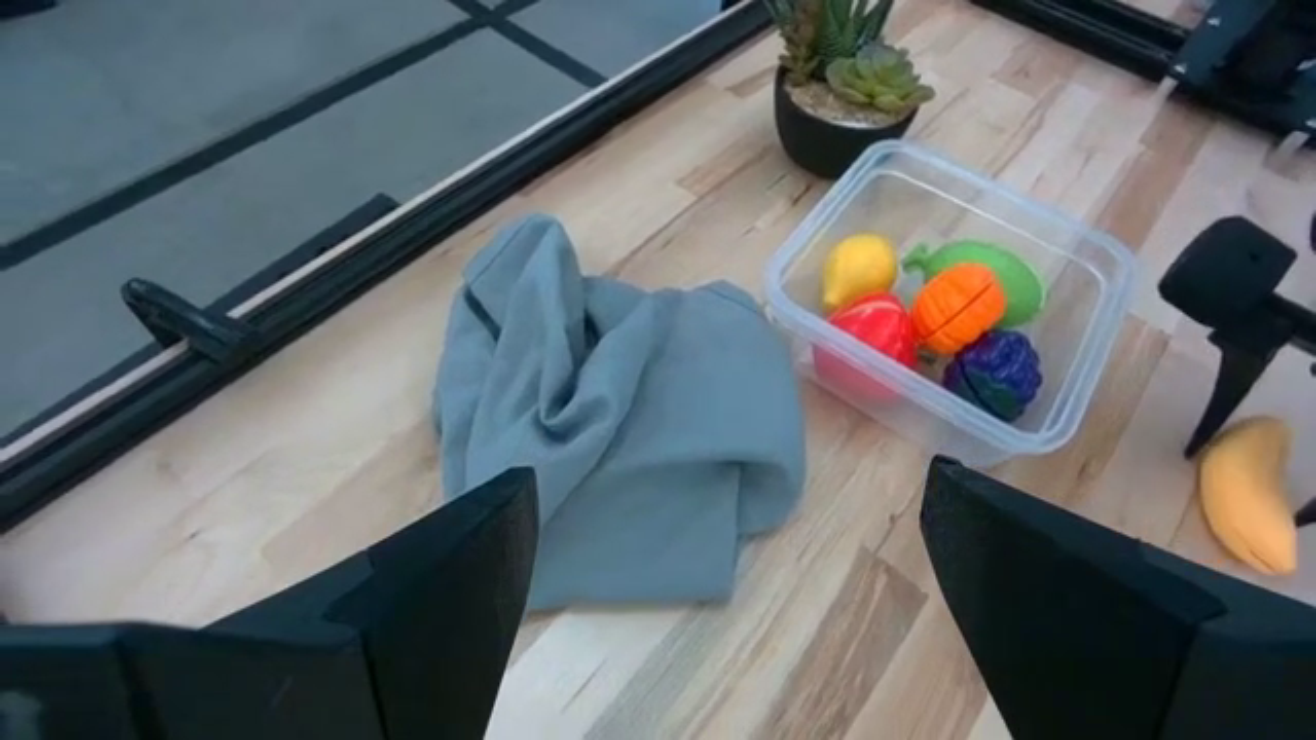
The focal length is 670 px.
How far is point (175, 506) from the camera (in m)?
0.329
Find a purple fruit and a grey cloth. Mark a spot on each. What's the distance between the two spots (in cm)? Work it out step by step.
Purple fruit: pixel (994, 371), depth: about 35.2 cm
Grey cloth: pixel (619, 387), depth: about 30.5 cm
Gap in the image plane: about 19.5 cm
Depth gap = 35.2 - 30.5 = 4.7 cm
Straight-line distance = sqrt(gap in the image plane^2 + depth gap^2) = sqrt(19.5^2 + 4.7^2) = 20.1 cm
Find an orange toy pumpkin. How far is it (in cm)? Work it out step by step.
Pixel: (961, 297)
Edges: (917, 333), (996, 280)
Apparent size = sqrt((996 - 917)^2 + (333 - 280)^2) = 95 px
Physical size: about 5.2 cm
Depth = focal length * physical size / apparent size = 670 * 5.2 / 95 = 36.7 cm
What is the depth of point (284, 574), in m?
0.315
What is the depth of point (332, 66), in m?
1.857
